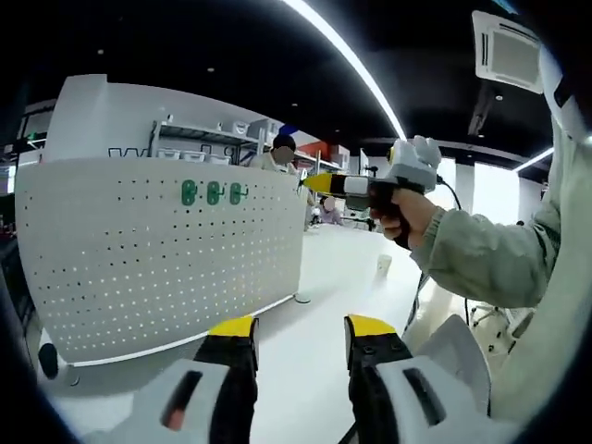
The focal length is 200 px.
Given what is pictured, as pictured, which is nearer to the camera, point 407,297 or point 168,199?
point 168,199

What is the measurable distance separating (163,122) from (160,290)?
2124mm

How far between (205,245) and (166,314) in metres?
0.16

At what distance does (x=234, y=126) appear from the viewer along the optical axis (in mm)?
2418

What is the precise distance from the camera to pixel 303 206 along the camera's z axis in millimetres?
565

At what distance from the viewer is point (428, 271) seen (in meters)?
0.20

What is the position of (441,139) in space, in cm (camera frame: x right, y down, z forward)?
(371.0, -226.6, 372.6)

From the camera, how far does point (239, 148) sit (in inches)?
120.50

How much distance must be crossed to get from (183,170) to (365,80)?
2513mm

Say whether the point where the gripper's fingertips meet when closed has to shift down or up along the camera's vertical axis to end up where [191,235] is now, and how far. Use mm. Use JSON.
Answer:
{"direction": "up", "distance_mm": 34}

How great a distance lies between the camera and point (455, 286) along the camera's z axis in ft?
0.60

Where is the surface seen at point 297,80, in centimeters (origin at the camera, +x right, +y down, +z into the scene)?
(-2.7, -222.8, 238.3)

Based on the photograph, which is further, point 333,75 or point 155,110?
point 333,75

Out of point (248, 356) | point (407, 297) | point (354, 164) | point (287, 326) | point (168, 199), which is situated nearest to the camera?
point (248, 356)

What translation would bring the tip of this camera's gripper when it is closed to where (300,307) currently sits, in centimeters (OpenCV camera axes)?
(0.6, 18.6, 41.3)

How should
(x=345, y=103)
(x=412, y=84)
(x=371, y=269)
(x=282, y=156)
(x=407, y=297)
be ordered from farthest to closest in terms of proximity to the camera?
(x=345, y=103), (x=412, y=84), (x=282, y=156), (x=371, y=269), (x=407, y=297)

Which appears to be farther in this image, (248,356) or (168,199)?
(168,199)

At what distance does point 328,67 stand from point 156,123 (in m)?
2.45

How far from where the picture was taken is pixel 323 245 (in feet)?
4.18

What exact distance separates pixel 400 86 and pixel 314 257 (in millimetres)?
3012

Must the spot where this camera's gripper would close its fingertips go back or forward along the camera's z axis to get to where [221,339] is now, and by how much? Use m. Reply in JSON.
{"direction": "back", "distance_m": 0.044}

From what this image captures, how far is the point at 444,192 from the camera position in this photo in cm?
450.8

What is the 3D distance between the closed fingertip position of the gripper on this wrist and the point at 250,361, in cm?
6.0

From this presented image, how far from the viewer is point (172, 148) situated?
7.044 ft

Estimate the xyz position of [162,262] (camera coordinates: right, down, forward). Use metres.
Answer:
(-0.237, 0.062, 0.276)

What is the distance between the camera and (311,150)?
4.60 m

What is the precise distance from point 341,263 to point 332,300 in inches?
14.98
